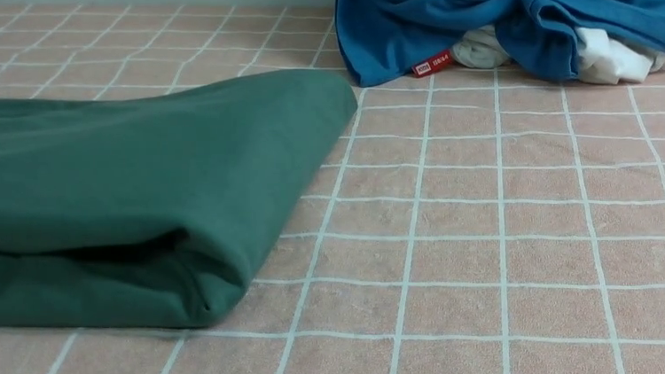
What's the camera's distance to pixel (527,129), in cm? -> It's roughly 52.9 centimeters from the lens.
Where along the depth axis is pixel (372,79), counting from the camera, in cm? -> I'd estimate 61.4 centimeters.
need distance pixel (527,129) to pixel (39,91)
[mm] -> They're about 367 millimeters apart.
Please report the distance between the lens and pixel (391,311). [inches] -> 15.0 inches.
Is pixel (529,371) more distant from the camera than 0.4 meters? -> No.
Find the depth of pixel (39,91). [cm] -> Approximately 64.6 centimeters.
